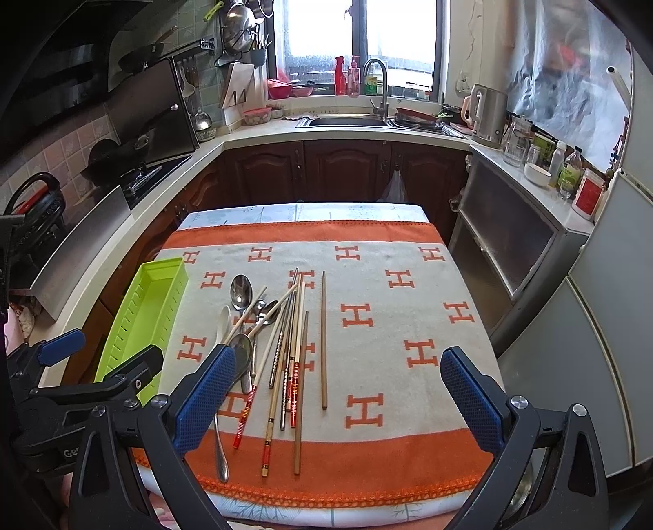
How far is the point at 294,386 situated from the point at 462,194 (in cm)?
110.2

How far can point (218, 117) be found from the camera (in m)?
0.92

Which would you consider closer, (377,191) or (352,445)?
(352,445)

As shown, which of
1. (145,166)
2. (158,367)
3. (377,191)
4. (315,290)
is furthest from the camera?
(377,191)

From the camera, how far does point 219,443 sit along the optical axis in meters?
0.24

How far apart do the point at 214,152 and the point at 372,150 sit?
641 millimetres

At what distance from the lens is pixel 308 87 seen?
1.16 meters

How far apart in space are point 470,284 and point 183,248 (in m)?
1.10

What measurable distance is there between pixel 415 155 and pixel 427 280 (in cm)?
75.5

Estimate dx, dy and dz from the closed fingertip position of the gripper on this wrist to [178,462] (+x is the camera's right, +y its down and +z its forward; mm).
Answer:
(-44, 13, -86)

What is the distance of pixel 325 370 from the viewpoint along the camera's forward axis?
319 millimetres

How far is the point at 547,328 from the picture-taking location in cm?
53.1

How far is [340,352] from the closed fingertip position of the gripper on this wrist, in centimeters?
22.2

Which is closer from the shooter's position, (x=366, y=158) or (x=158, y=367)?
(x=158, y=367)

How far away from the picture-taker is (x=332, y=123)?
3.380 ft

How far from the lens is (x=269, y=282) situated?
17.17 inches

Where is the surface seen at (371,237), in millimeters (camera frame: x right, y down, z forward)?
(72, -89, 524)

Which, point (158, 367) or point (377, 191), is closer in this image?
point (158, 367)

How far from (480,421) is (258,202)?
1180mm

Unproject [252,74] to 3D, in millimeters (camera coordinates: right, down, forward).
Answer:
(-463, -1112, 953)

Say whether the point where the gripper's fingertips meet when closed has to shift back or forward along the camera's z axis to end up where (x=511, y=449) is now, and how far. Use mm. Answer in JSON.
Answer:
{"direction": "back", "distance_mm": 83}

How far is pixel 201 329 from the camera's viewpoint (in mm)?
363

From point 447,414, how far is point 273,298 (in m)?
0.32

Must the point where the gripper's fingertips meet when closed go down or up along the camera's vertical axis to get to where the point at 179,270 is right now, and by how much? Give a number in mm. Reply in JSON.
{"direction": "up", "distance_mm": 54}

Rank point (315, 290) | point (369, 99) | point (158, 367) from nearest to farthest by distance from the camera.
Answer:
point (158, 367)
point (315, 290)
point (369, 99)

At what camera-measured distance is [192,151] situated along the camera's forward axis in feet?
2.65

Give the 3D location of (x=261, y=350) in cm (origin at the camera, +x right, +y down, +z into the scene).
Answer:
(-11.0, 10.2, 34.3)
